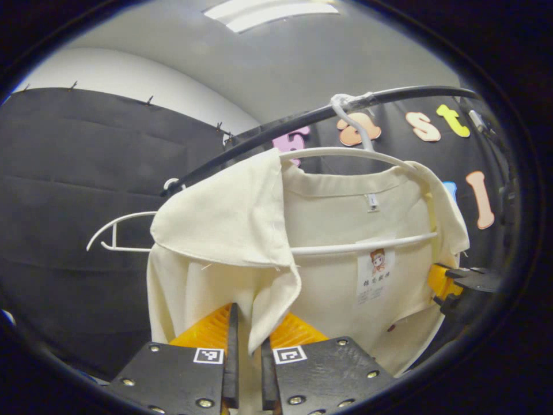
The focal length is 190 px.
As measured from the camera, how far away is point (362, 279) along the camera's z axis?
0.526 feet

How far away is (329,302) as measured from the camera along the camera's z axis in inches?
6.02

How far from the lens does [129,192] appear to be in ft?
2.174

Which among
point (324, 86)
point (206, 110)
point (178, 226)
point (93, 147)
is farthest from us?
point (324, 86)

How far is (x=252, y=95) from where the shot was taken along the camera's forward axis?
2.200 m

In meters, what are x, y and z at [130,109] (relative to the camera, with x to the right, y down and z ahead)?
(-0.847, -0.707, 0.702)

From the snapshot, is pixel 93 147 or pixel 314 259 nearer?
pixel 314 259

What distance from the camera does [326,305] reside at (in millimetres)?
152

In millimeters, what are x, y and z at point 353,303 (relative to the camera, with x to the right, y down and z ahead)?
(87, 111, 157)

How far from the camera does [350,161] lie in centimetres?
87.5

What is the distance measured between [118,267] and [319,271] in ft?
2.785

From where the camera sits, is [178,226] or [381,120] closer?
[178,226]

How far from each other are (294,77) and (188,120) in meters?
1.699

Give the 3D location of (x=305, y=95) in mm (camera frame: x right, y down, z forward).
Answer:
(506, -1794, 2173)

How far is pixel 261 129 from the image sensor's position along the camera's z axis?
1.227 meters

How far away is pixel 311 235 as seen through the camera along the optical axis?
160 millimetres

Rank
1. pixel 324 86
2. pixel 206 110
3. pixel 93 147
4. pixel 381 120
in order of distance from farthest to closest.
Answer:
pixel 324 86
pixel 206 110
pixel 381 120
pixel 93 147

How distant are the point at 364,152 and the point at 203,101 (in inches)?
86.98

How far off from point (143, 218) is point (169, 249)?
82.2 centimetres

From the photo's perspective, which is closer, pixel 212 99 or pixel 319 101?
pixel 212 99

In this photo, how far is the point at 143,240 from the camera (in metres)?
0.673

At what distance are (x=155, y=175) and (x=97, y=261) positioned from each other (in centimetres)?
59.3

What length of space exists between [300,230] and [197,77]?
268.0cm
